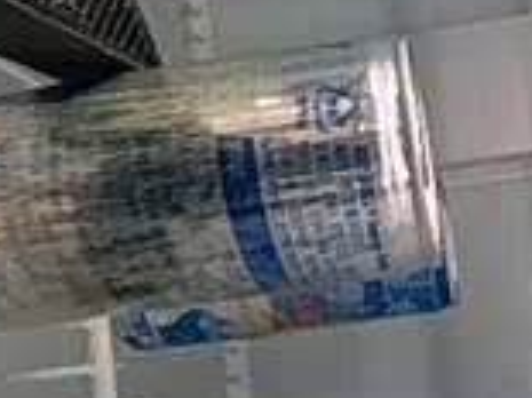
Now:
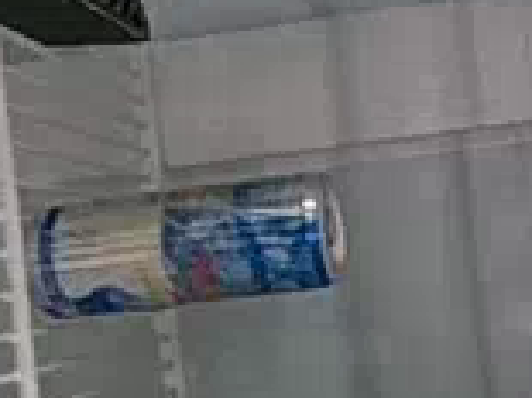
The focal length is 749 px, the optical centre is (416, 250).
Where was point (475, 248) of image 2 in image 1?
out of view
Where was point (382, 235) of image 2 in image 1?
[469, 265]
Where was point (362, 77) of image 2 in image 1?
[446, 95]
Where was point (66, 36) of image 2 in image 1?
moved
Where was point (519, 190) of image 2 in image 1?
out of view
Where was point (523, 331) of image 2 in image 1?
out of view
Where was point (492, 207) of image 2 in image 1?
out of view
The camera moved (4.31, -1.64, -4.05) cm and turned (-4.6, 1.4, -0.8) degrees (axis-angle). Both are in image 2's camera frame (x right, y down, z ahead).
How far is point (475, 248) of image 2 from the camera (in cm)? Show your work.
Match in image 1: out of view, so can't triangulate
Depth: about 48.2 cm
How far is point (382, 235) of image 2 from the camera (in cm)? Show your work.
Match in image 1: (469, 265)
Lens distortion: small
With the camera's turn undone = (469, 265) rotated by (4.6, -1.4, 0.8) degrees = (451, 205)
Disparity in x = 451 - 382 = 69 px
Pixels from centre = 451 - 416 = 35 px
Depth = (focal length * move right - pixels from centre * move ahead) / disparity = (749 * 4.31 - 35 * (-4.05)) / 69 = (3228.19 - (-141.75)) / 69 = 3369.94 / 69 = 48.8 cm
